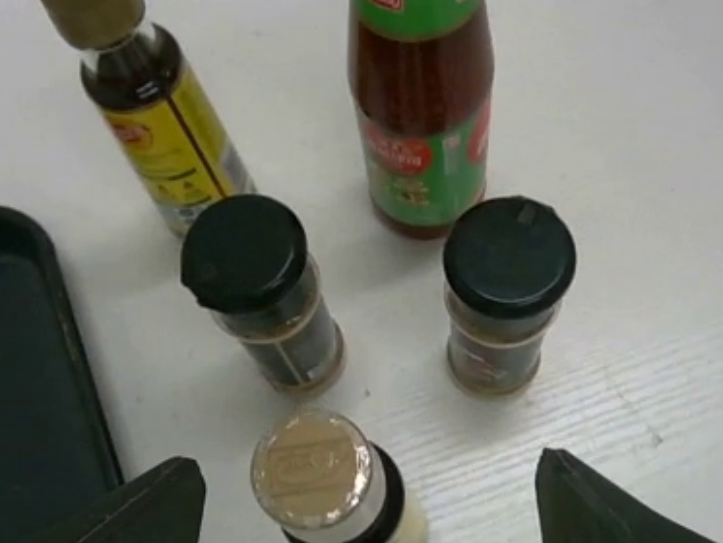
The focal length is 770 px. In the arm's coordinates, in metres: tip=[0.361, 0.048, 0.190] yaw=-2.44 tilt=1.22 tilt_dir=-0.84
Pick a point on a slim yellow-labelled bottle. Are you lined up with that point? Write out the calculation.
Slim yellow-labelled bottle: pixel (138, 76)
Going straight down, the gripper lands at: (388, 506)
Error right in the picture ≈ -0.086 m
Error up in the picture ≈ 0.151 m
Picture right, in the arm's axes = (cos(yaw), sin(yaw)) = (cos(-2.44), sin(-2.44)) = (-0.764, -0.645)
Picture up, in the arm's axes = (-sin(yaw), cos(yaw)) = (0.645, -0.764)
Move = error right * picture right + error up * picture up = -0.086 * (-0.764, -0.645) + 0.151 * (0.645, -0.764) = (0.163, -0.060) m
Target = tip + move = (0.361, 0.048) + (0.163, -0.060) = (0.524, -0.012) m
Length of the move = sqrt(0.163^2 + (-0.060)^2) = 0.174 m
Lined up (within 0.02 m)? 0.174 >= 0.02, so no
